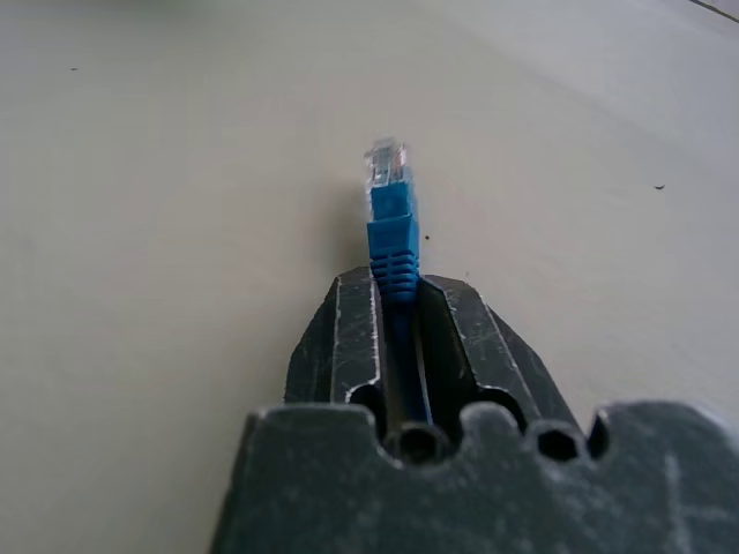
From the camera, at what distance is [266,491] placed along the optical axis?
5.2 cm

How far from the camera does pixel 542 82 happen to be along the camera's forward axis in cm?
17.7

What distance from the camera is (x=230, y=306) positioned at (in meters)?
0.111

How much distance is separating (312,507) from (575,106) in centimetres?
17.2

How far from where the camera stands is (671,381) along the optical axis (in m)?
0.109

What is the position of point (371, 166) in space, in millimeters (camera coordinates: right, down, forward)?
(2, -30, 124)

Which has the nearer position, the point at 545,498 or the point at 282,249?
the point at 545,498

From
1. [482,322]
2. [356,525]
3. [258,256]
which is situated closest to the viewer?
[356,525]

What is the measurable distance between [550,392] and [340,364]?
0.030 meters

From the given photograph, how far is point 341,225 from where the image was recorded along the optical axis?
0.413ft

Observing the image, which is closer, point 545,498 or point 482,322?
point 545,498

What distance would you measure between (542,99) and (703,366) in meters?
0.108

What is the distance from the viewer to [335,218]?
12.7cm

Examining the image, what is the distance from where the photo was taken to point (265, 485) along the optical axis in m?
0.053

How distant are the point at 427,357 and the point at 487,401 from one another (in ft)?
0.073

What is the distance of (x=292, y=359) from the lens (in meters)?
0.071

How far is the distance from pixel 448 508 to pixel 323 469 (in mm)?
15

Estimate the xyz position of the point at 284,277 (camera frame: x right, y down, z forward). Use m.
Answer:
(-0.020, 0.000, 0.116)

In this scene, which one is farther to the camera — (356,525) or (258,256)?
(258,256)

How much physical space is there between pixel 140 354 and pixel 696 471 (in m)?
0.103

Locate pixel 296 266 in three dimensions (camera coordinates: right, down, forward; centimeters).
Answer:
(-1.7, -0.3, 11.8)

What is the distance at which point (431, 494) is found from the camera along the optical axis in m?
0.052

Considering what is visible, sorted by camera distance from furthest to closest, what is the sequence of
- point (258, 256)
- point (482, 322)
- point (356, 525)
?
1. point (258, 256)
2. point (482, 322)
3. point (356, 525)
